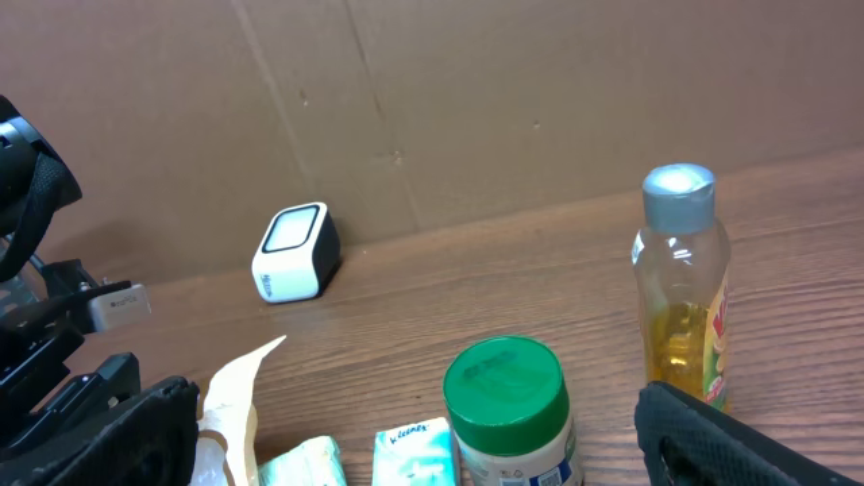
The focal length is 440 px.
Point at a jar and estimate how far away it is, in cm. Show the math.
Pixel: (505, 389)
Endpoints: (452, 428), (568, 404)
Apparent size = sqrt((568 - 452)**2 + (428 - 404)**2) = 118 px
True size ~ 6.1 cm
Distance = focal length * true size / apparent size = 440 * 6.1 / 118 = 22.7 cm
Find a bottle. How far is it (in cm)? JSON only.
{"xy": [679, 254], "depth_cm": 21.1}
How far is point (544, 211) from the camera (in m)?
0.603
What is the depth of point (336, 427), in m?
0.351
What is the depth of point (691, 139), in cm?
54.2
